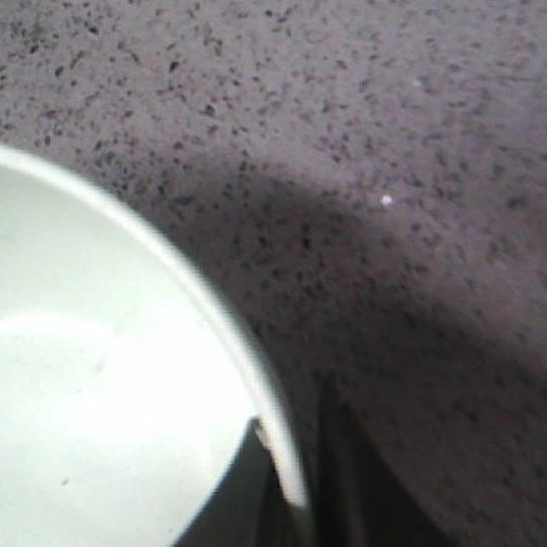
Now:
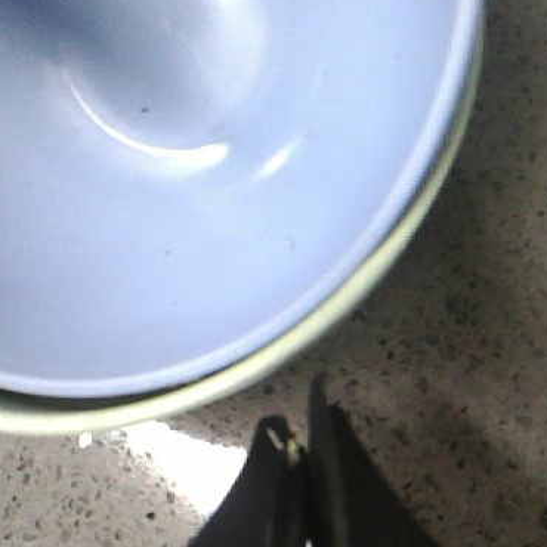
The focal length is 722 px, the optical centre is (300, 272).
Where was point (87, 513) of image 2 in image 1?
out of view
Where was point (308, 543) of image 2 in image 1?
on the gripper
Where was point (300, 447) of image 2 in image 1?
on the gripper
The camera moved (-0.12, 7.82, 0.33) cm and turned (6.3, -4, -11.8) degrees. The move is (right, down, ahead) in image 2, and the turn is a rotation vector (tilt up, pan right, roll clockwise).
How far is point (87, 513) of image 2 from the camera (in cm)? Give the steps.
Match in image 1: out of view, so can't triangulate
Estimated depth: about 15.6 cm
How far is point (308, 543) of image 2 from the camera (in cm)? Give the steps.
Match in image 1: it moves with the camera, so can't triangulate
Estimated depth: about 10.1 cm
